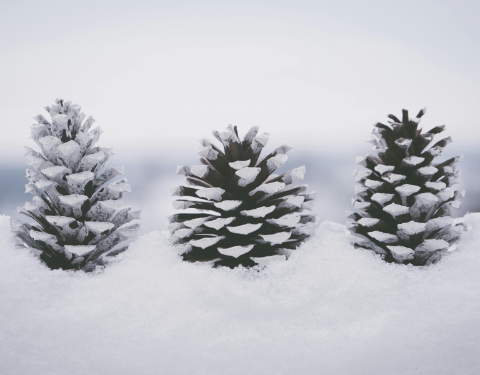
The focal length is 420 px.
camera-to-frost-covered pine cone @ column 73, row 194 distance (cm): 19.1
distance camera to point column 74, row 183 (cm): 18.9
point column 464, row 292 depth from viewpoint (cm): 18.0
